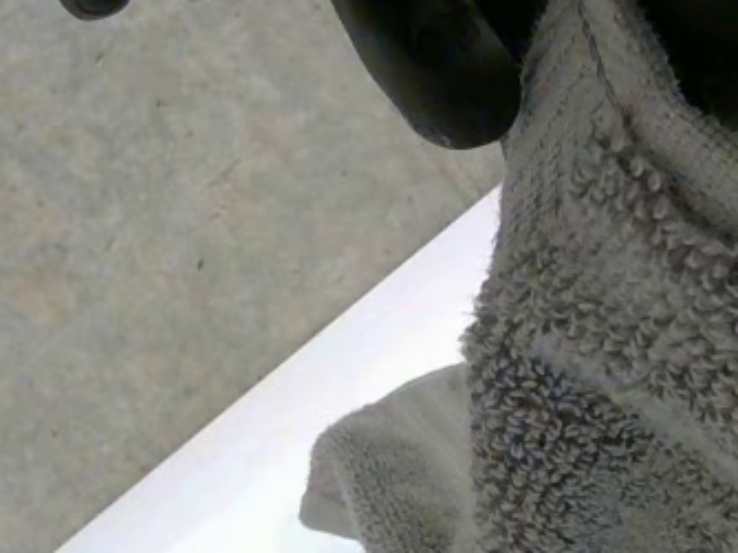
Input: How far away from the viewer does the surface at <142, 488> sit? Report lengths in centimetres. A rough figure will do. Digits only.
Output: 66
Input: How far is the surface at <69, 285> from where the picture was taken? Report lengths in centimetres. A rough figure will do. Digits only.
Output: 65
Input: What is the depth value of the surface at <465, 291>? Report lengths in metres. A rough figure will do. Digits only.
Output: 0.57
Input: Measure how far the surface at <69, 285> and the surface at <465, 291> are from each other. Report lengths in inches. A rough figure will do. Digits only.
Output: 11
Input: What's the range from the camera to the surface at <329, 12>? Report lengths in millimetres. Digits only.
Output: 675
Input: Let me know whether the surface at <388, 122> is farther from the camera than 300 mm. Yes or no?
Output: yes
